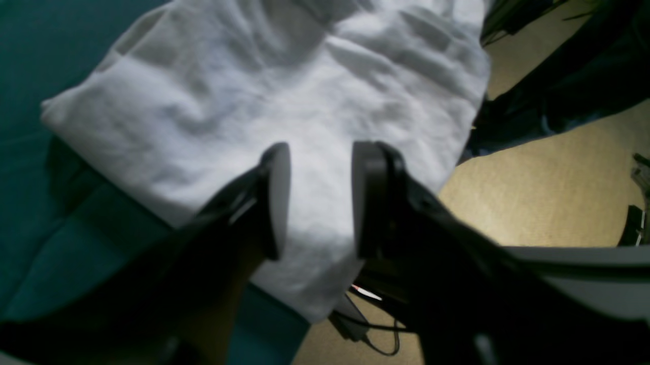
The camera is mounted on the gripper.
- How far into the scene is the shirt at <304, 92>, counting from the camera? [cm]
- 20.3 cm
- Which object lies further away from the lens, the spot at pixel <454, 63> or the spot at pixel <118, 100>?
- The spot at pixel <454, 63>
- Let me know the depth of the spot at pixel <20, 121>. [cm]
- 17.9 cm
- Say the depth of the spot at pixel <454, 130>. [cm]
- 19.8 cm
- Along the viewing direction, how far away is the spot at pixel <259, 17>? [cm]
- 19.6 cm
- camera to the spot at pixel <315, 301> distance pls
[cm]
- 19.0 cm
